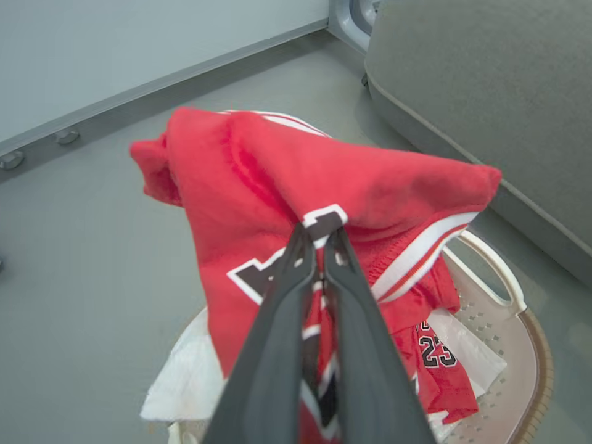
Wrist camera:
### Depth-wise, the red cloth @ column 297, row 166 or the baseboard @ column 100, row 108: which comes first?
The red cloth sits closer.

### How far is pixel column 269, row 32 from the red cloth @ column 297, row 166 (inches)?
About 23.1 in.

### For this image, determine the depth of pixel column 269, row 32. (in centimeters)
About 57.2 cm from the camera.

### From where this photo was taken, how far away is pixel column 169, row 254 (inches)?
Pixel column 169, row 254 sits about 17.3 in away.

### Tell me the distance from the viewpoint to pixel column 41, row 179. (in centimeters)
Approximately 49.8 cm.

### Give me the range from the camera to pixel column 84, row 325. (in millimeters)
392 mm or so.

